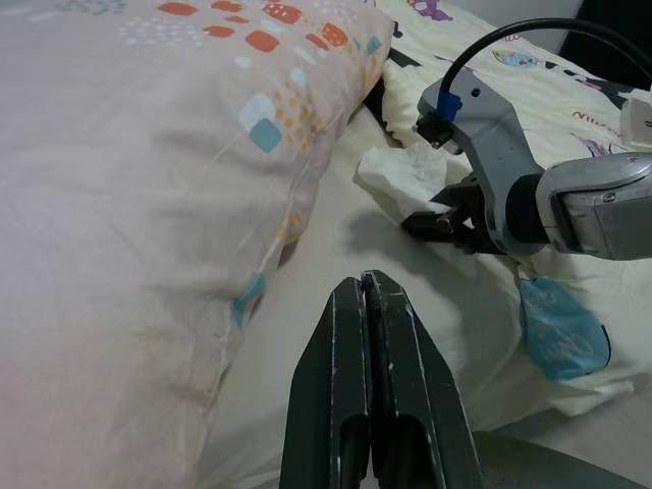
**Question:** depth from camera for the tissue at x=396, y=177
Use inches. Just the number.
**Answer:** 16.5

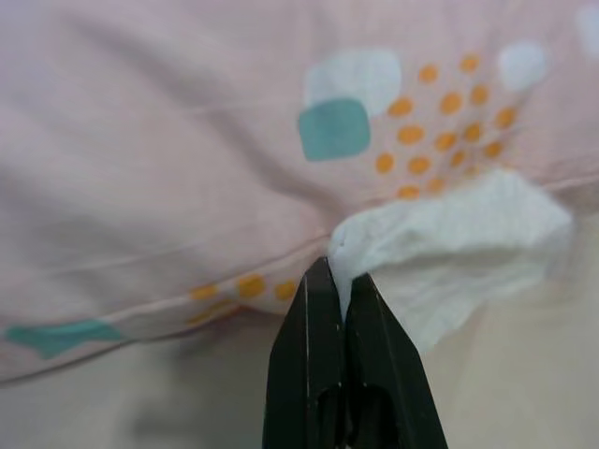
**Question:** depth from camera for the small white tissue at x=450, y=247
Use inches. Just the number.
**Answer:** 4.4

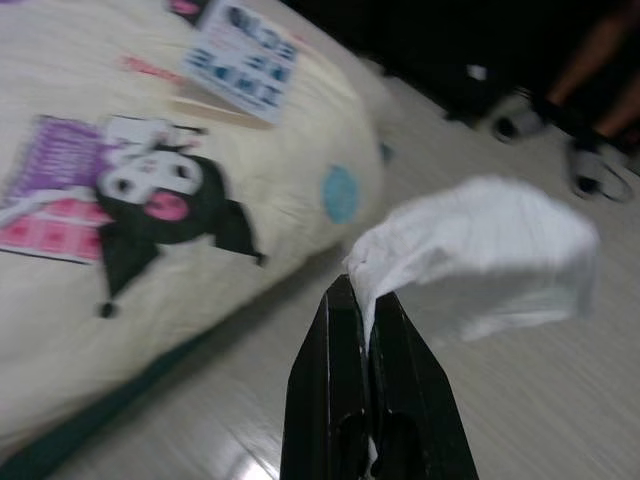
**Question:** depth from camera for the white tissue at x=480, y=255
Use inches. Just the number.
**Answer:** 4.1

